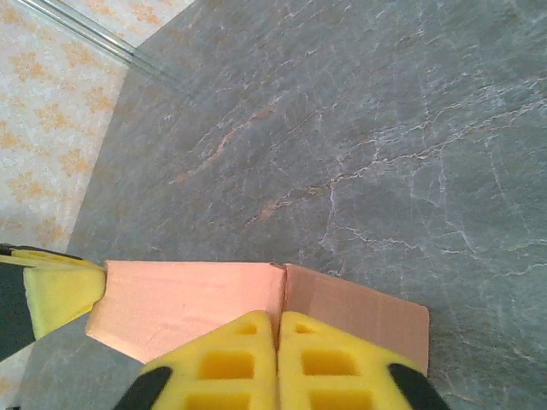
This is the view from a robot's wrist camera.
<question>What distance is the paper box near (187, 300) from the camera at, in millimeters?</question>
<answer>120 millimeters</answer>
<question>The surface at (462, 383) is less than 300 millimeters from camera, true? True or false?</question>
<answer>True</answer>
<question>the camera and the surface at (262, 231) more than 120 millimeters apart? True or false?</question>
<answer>True</answer>
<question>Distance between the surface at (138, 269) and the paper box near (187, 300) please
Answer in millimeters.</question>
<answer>49 millimeters</answer>
